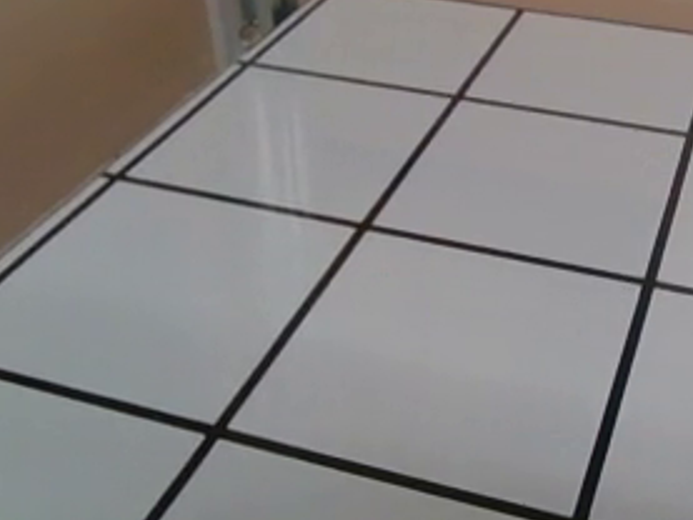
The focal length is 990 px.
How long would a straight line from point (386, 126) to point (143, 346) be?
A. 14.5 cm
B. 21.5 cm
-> A.
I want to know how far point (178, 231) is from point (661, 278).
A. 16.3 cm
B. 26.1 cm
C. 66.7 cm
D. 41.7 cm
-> A.
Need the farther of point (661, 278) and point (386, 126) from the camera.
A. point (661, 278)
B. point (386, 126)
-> B.
